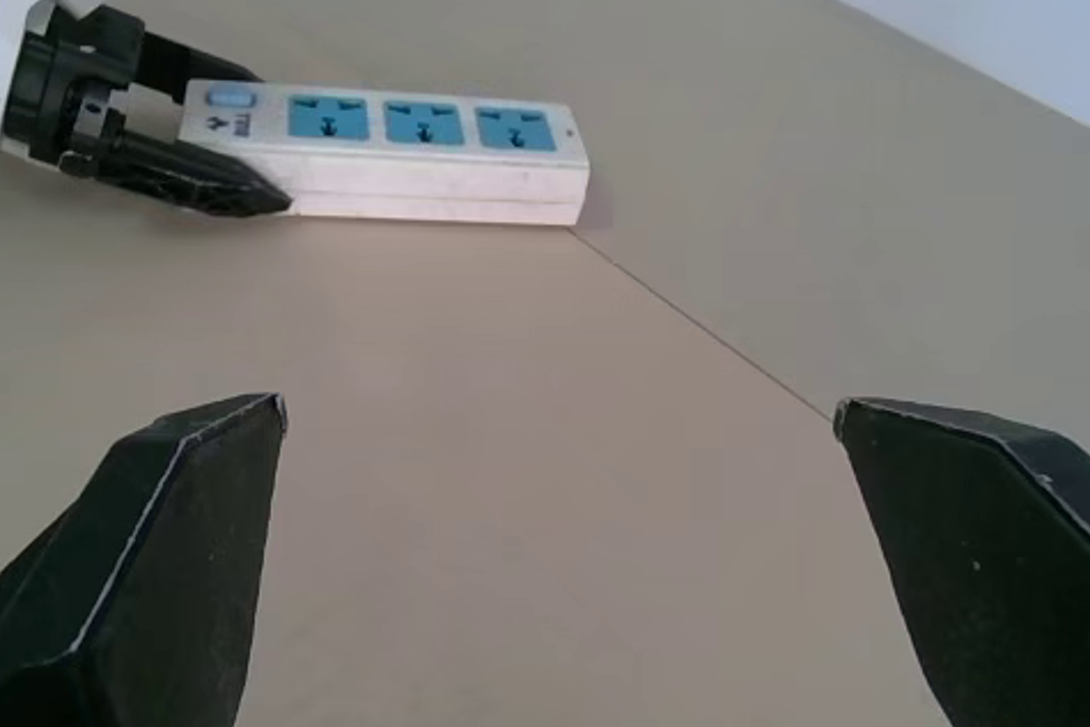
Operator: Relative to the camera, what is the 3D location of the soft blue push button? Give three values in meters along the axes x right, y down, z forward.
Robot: (-0.112, -0.101, 0.383)
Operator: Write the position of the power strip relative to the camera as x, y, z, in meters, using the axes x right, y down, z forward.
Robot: (-0.056, -0.074, 0.371)
